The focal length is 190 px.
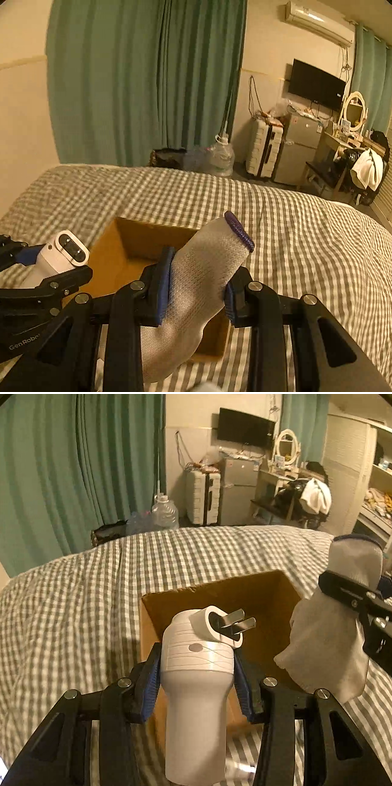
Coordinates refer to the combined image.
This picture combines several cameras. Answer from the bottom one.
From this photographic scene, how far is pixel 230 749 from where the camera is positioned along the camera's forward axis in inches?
7.26

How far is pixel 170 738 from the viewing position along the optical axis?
6.9 centimetres

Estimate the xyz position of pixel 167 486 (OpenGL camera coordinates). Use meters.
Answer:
(-0.329, 1.211, -1.911)

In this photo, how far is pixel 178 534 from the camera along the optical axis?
49.9 cm

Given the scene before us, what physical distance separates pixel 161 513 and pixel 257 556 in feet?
4.164

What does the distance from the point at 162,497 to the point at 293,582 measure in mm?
1476

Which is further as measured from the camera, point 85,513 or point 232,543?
point 85,513

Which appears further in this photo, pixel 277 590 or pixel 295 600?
pixel 277 590

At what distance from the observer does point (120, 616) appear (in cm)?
32.1

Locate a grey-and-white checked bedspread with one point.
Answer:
[67, 605]

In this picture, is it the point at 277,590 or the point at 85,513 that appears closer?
the point at 277,590

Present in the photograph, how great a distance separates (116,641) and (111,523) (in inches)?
82.98

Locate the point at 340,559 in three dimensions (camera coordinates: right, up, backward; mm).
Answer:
(110, 25, -109)

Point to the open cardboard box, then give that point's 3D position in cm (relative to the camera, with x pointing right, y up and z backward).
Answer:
[251,593], at (8.7, -0.5, -28.4)

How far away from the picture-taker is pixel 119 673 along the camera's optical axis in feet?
0.831

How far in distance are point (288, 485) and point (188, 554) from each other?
1313 millimetres

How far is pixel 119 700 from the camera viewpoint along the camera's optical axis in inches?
2.40

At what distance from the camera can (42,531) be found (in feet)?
2.644

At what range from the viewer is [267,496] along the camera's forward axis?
1.819m
